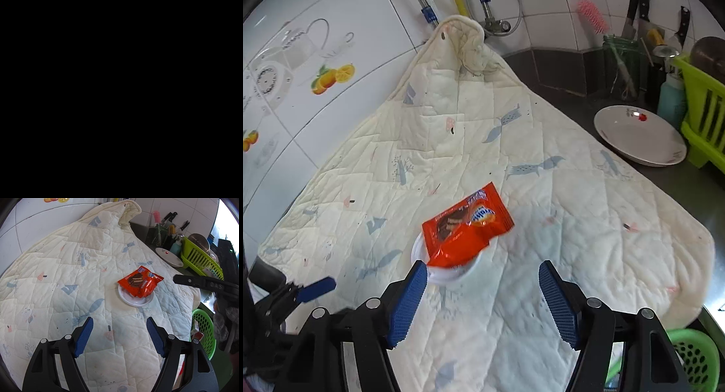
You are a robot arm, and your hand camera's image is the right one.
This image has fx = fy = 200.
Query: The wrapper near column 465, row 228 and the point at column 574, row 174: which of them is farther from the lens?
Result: point at column 574, row 174
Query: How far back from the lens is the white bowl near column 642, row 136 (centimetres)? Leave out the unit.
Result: 27.7
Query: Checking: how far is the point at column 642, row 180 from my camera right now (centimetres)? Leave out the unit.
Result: 21.8
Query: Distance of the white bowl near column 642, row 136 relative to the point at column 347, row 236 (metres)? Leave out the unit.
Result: 0.605
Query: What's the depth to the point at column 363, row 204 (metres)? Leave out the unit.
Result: 0.363
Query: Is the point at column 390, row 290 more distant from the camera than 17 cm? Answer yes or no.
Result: no
